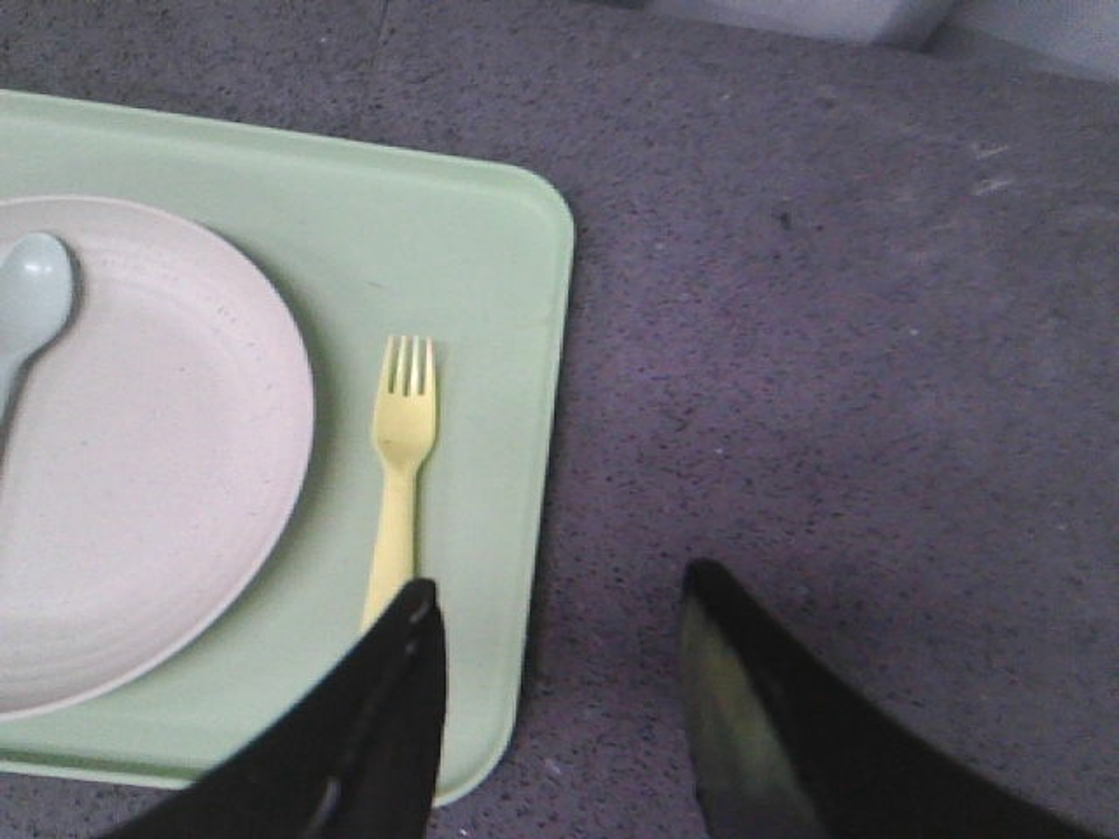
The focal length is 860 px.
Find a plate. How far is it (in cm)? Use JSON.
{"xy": [158, 441], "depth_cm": 34.2}
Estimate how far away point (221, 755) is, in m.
0.303
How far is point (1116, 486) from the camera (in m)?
0.379
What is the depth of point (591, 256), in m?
0.393
